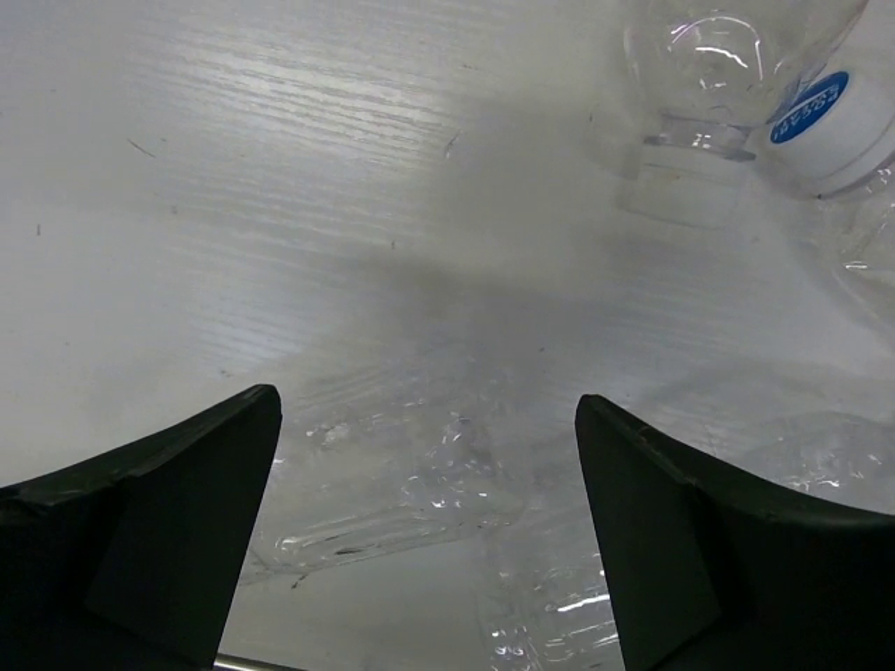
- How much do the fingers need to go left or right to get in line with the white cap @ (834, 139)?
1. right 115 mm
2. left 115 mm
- 1.
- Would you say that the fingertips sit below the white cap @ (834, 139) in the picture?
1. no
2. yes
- 2.
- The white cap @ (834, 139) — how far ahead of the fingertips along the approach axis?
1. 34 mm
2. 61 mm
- 2.
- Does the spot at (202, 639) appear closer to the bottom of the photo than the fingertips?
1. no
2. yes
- 2.
